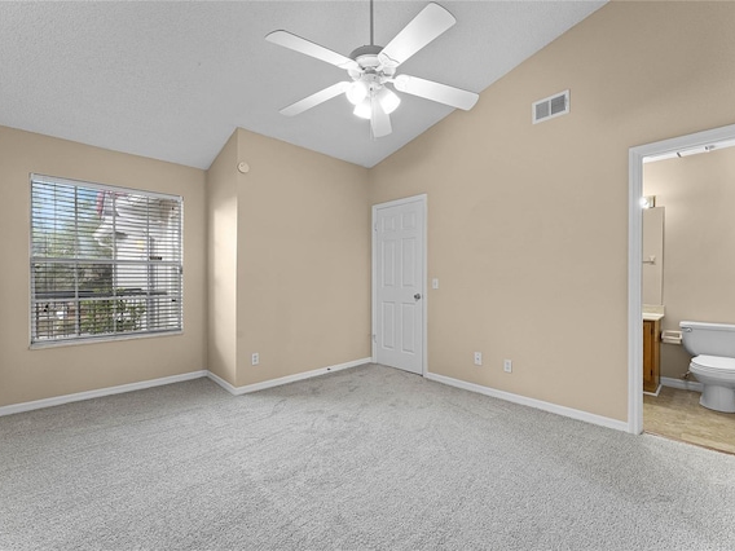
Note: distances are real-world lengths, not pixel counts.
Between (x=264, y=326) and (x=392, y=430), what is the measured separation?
5.96 feet

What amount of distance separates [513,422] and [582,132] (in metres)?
2.42

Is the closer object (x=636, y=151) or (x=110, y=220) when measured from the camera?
(x=636, y=151)

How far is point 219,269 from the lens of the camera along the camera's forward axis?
4.13 m

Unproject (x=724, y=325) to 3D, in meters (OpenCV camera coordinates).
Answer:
(3.42, 0.48, 3.46)

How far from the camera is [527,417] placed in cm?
305

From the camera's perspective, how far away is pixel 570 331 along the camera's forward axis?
3.05 meters

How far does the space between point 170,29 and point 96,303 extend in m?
2.69

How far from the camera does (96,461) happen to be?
2.46 meters

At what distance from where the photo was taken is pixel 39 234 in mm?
3448

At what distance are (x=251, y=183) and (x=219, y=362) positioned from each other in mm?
1993

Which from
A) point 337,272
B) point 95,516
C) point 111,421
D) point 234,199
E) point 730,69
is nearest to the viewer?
point 95,516

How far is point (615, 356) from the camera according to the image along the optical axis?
280cm

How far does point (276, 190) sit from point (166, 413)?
7.86ft

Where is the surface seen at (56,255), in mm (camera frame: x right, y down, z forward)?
(-2908, -189, 3538)

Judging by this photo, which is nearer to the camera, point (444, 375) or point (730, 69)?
point (730, 69)

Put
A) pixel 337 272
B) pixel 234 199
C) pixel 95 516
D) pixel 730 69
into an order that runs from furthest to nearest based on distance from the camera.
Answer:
pixel 337 272 > pixel 234 199 > pixel 730 69 > pixel 95 516

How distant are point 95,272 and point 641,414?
4.97 metres

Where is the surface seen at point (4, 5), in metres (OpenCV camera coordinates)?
(-2.14, -1.59, 2.24)

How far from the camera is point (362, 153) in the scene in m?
4.56

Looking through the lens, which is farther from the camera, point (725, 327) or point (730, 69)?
point (725, 327)

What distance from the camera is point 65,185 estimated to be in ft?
11.7

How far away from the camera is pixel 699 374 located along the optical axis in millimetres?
3192
